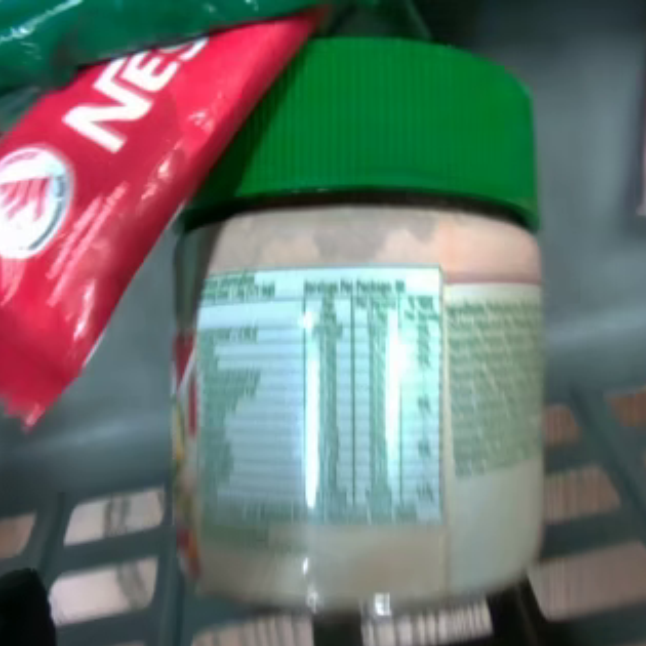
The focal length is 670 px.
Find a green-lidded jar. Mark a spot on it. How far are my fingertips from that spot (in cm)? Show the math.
Where the fingertips would meet: pixel (369, 605), depth ~ 9.5 cm
Green-lidded jar: pixel (357, 419), depth ~ 8.7 cm
Forward = object depth - fingertip depth = 8.7 - 9.5 = -0.8 cm
Right of the fingertips ~ -0.1 cm
Down from the fingertips ~ -2.7 cm
Distance = sqrt(forward**2 + right**2 + down**2) = sqrt((-0.8)**2 + (-0.1)**2 + (-2.7)**2) = 2.8 cm
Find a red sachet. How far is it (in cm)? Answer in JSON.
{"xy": [11, 265], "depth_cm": 7.8}
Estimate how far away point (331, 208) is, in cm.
8.8
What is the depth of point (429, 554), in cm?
8.9
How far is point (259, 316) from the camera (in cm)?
8.8
